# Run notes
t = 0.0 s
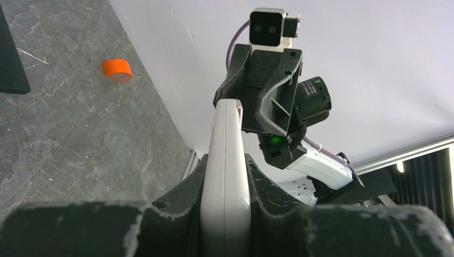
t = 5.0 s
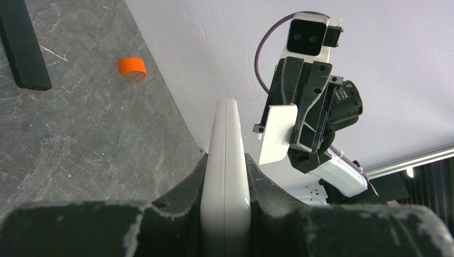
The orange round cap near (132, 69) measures 5.5 cm across.
